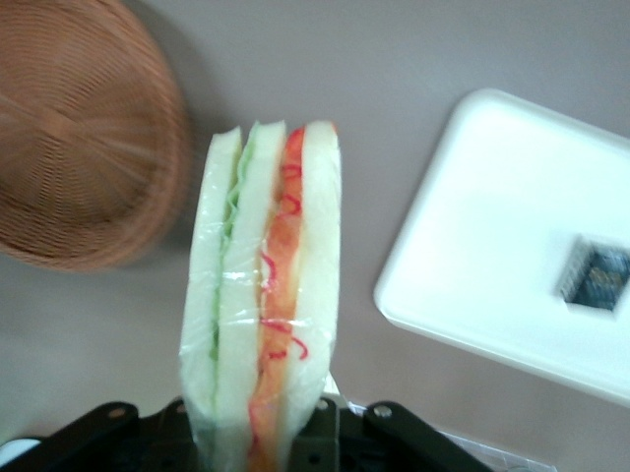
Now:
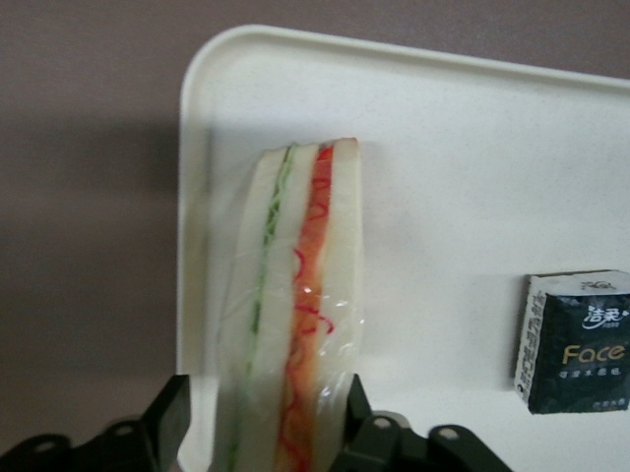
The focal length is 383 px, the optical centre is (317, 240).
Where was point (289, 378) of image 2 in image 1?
moved
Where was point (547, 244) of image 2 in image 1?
[596, 218]
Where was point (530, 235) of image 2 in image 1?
[588, 211]
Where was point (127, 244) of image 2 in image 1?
[392, 172]
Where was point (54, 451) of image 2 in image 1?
on the gripper
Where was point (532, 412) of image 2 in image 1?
[566, 301]
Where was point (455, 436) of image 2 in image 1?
on the gripper
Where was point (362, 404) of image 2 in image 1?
on the gripper
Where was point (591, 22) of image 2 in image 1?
out of view
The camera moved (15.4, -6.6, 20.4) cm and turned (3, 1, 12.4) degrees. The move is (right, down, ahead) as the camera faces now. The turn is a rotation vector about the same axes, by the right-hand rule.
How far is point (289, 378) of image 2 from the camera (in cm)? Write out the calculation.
Match in image 1: it moved, so can't triangulate
Depth by eye ≈ 12.3 cm
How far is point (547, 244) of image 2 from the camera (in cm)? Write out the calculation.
Match in image 1: (596, 218)
Lens distortion: small
Corrected for the turn = (596, 218) rotated by (-3, -1, -12.4) degrees = (576, 180)
Shift in y = 180 − 244 = -64 px
Pixels from centre = 180 − 240 = -60 px
Depth = (focal length × move down − pixels from centre × move ahead) ÷ shift = (383 × (-6.6) − (-60) × 20.4) ÷ (-64) = (-2527.8 − (-1224)) ÷ (-64) = -1303.8 ÷ (-64) = 20.4 cm
